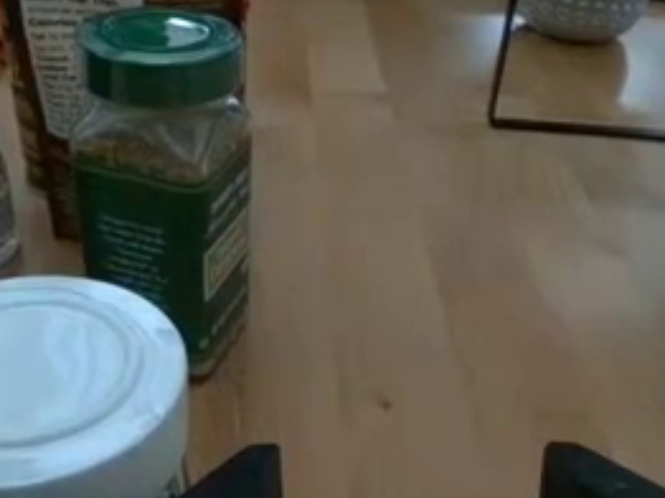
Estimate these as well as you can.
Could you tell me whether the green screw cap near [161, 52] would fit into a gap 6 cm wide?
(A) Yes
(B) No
A
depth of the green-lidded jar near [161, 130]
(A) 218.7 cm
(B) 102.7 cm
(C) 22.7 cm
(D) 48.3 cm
C
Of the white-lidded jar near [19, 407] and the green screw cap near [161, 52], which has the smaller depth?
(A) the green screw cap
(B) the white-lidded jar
B
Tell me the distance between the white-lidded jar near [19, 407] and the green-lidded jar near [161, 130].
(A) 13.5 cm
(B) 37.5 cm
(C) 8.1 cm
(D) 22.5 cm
A
